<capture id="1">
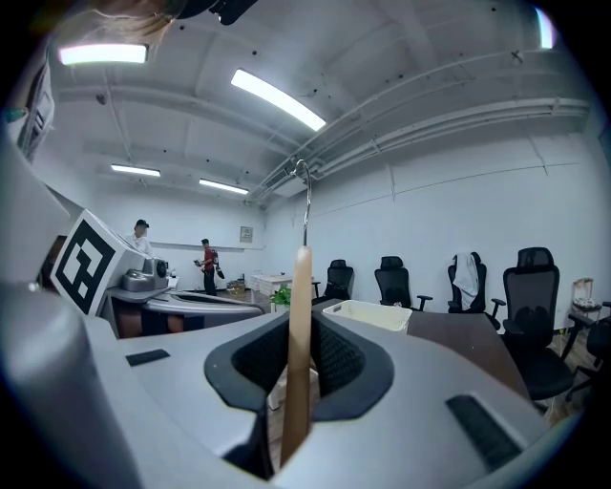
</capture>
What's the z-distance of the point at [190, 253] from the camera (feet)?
About 12.1 feet
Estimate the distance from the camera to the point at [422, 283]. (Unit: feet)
About 5.3 feet
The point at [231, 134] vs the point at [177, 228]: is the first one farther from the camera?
No
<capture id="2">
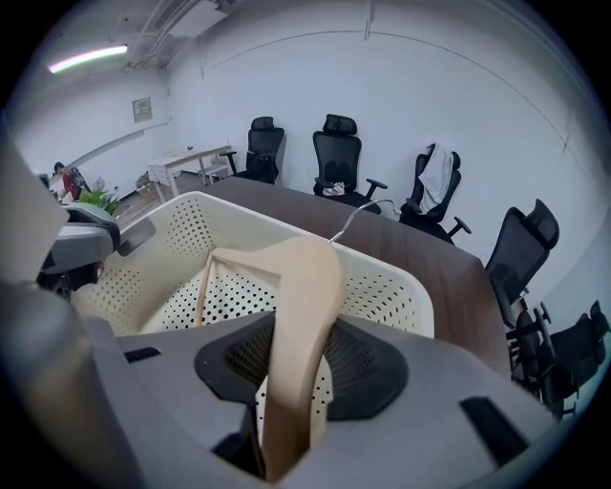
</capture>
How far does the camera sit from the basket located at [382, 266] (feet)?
About 0.4 feet
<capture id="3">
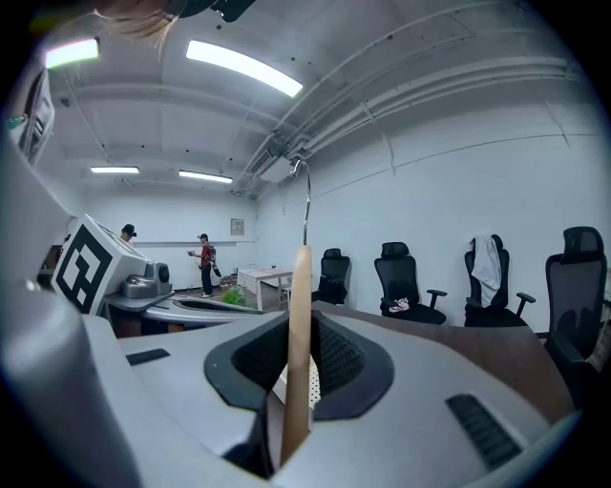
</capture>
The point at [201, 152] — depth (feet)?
About 8.5 feet
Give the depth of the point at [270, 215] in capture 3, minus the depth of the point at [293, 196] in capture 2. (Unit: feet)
12.0 feet
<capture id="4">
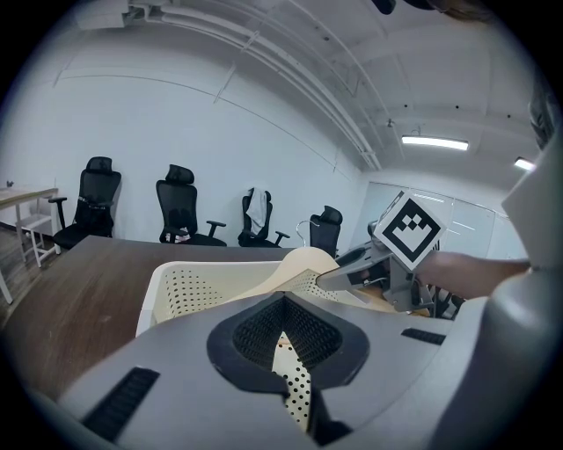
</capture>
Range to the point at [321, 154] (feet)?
About 7.5 feet
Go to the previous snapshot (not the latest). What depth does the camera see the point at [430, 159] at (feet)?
About 4.1 feet
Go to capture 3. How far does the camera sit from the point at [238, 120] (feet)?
About 6.0 feet
